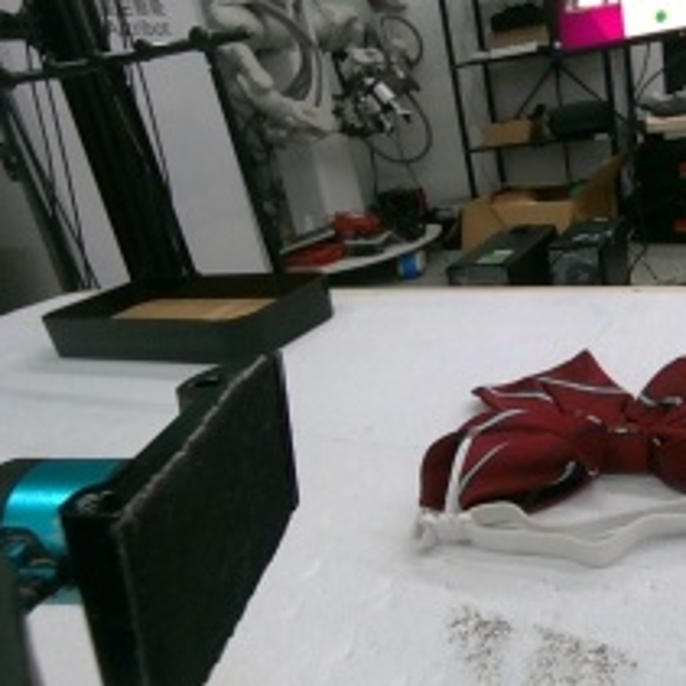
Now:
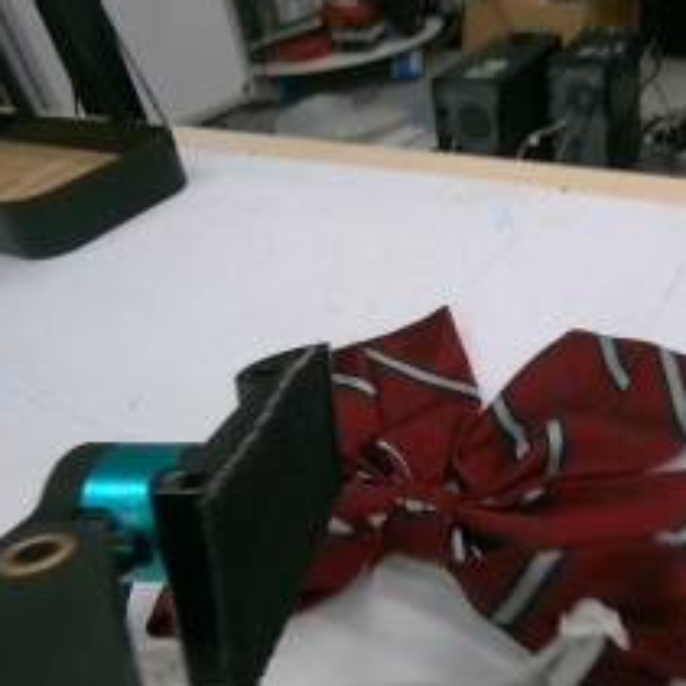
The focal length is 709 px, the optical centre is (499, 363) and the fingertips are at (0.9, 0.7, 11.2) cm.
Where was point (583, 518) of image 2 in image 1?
out of view
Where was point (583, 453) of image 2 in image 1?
out of view
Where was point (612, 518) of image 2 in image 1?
out of view
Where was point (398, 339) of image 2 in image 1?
[558, 371]
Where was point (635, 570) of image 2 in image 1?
out of view
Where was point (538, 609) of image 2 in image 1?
out of view
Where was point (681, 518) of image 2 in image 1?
out of view
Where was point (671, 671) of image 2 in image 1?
out of view
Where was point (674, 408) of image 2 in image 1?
out of view
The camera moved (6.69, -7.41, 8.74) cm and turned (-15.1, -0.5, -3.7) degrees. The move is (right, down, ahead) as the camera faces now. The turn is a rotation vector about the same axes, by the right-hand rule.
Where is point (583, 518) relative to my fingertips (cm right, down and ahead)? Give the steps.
In image 1: out of view, so can't triangulate
Depth by eye ~ 15.2 cm
Right of the camera = (x - centre x) * depth / focal length = (583 - 499) * 15.2 / 709 = 1.8 cm
Down from the camera = (y - centre y) * depth / focal length = (518 - 363) * 15.2 / 709 = 3.3 cm
Offset = (right, down, depth) - fingertips = (1.8, 3.3, 15.2) - (0.9, 0.7, 11.2) = (0.9, 2.6, 4.0) cm
Between the fingers? no
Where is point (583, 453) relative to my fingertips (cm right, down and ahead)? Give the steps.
In image 1: out of view, so can't triangulate
Depth by eye ~ 18.1 cm
Right of the camera = (x - centre x) * depth / focal length = (583 - 499) * 18.1 / 709 = 2.1 cm
Down from the camera = (y - centre y) * depth / focal length = (453 - 363) * 18.1 / 709 = 2.3 cm
Offset = (right, down, depth) - fingertips = (2.1, 2.3, 18.1) - (0.9, 0.7, 11.2) = (1.2, 1.6, 6.9) cm
Between the fingers? no
